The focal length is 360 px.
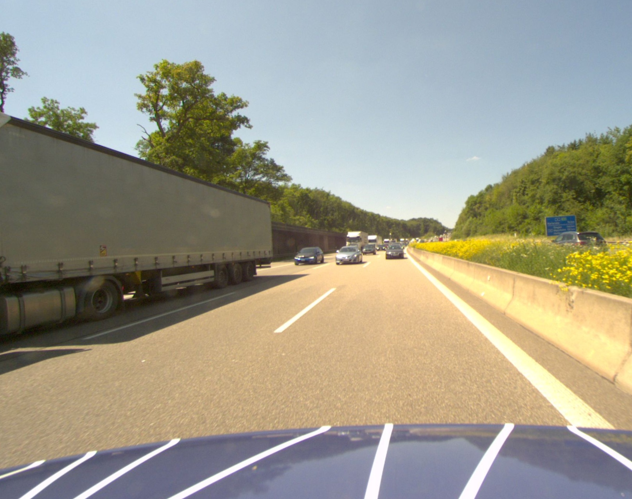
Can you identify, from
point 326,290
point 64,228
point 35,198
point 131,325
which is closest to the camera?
point 35,198

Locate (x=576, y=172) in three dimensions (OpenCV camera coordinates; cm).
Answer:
(4777, -1419, 5677)

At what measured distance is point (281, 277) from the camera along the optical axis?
1994 cm

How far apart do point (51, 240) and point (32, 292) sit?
1.43 metres

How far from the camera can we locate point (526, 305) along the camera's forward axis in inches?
225

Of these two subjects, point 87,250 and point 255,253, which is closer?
point 87,250

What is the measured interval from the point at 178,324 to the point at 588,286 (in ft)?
27.1

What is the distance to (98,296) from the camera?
9534mm

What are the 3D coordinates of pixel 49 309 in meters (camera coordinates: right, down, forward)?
(-4.98, 1.17, 8.17)

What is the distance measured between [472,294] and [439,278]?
19.8 ft

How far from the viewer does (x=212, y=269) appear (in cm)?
1445

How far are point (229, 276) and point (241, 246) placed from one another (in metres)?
1.56

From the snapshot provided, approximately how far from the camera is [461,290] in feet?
35.2

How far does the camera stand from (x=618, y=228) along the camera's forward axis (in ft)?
151

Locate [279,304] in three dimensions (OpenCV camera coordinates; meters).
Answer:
(-0.91, 1.59, 10.61)

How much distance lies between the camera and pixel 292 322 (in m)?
8.04

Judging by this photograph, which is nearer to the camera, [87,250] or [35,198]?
[35,198]

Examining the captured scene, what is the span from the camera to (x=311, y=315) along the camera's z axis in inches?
340

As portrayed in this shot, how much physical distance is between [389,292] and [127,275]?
723 cm

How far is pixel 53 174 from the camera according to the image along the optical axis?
8298 mm

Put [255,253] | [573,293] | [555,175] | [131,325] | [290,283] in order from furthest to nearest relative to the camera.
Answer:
[555,175], [255,253], [290,283], [131,325], [573,293]

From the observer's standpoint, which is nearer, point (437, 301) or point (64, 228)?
point (64, 228)

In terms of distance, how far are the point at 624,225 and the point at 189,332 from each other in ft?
179
